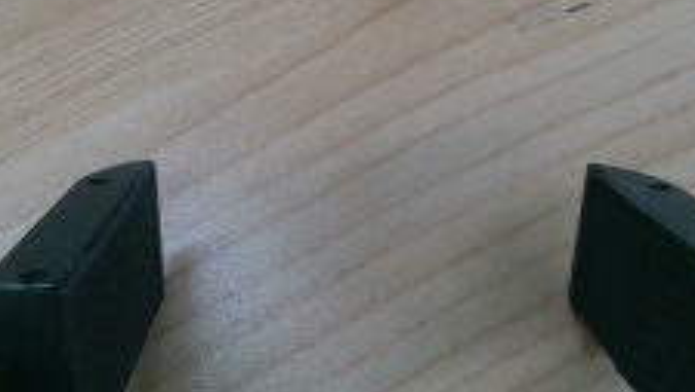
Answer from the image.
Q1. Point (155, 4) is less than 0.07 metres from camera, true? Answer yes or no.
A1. no

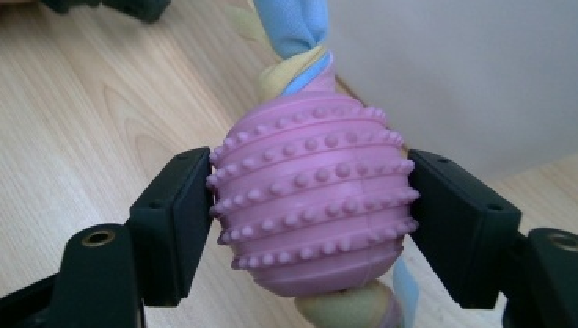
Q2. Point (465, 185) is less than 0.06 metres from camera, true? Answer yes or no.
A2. no

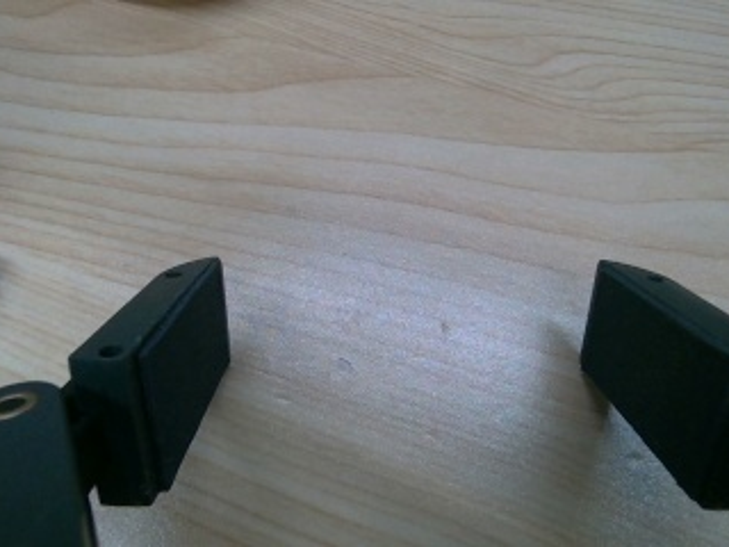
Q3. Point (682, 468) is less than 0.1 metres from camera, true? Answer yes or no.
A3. yes

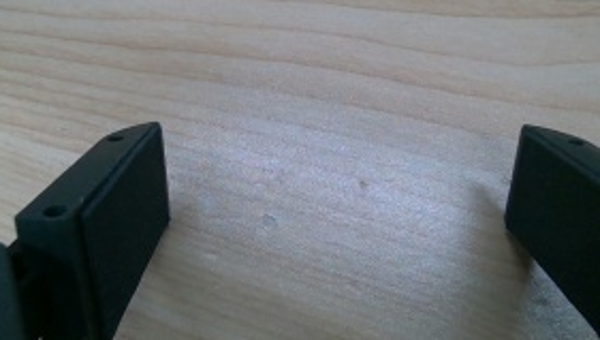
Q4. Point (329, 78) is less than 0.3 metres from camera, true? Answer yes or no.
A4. yes

